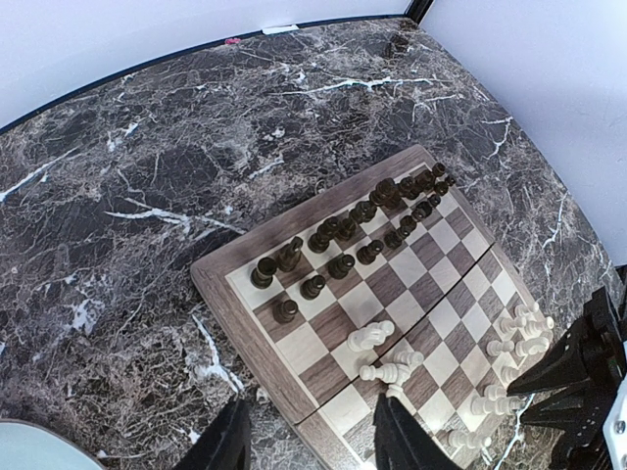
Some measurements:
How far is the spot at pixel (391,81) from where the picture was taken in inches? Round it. 18
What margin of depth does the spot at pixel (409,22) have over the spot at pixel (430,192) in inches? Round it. 9
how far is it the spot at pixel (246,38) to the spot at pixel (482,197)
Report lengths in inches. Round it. 16
